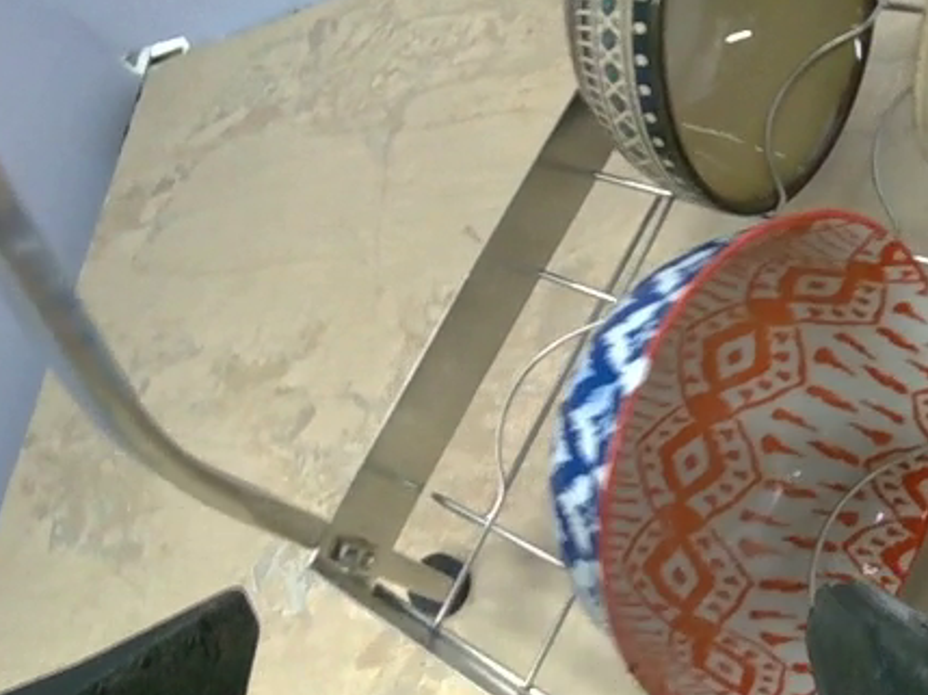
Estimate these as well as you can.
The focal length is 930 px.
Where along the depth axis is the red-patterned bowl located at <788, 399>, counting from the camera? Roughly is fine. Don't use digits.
Twenty-three centimetres
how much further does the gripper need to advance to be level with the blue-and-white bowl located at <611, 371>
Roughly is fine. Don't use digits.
Five centimetres
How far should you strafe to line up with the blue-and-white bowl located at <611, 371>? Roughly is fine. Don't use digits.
Right by one centimetre
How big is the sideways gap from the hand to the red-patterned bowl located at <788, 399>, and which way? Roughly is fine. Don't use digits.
Right by six centimetres
